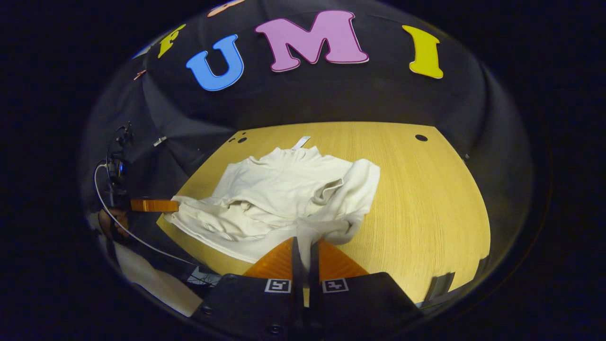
Please report the distance between the lens and the garment near (284,189). Answer: The depth is 0.402 m.
Please report the distance between the lens and the spot at (331,140). Answer: The depth is 0.573 m.
Please report the distance between the lens and the spot at (222,99). Answer: The depth is 0.560 m.
